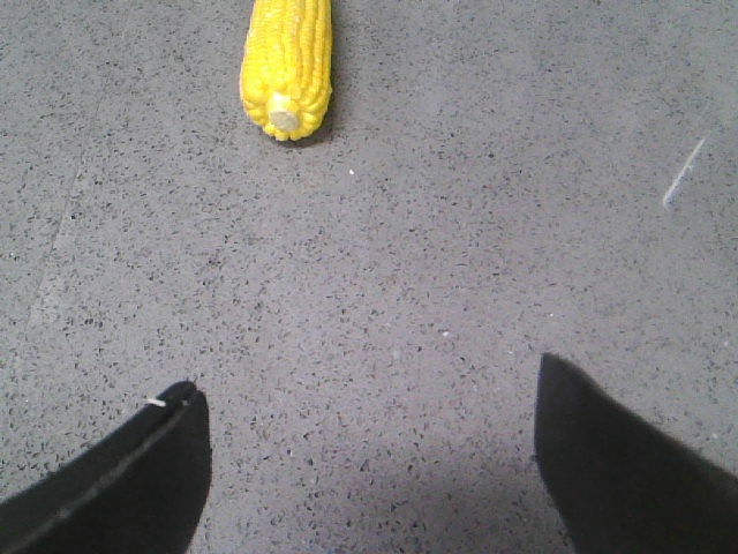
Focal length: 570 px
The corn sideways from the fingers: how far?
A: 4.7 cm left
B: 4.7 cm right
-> A
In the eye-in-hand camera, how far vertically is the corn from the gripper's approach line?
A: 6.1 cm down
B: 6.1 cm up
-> B
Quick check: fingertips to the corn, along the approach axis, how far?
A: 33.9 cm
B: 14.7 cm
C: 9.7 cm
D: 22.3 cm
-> D
